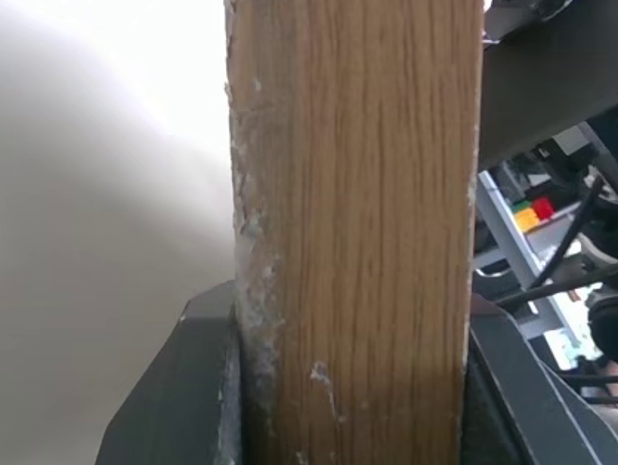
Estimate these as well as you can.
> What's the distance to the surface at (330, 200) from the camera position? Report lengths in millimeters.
63 mm.
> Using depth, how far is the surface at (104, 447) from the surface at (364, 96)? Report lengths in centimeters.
4.5 cm.
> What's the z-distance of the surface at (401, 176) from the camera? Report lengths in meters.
0.063 m.
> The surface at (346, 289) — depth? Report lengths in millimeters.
64 mm.
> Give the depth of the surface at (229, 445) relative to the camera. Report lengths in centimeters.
6.2 cm.
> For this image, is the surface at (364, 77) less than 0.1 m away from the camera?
Yes.
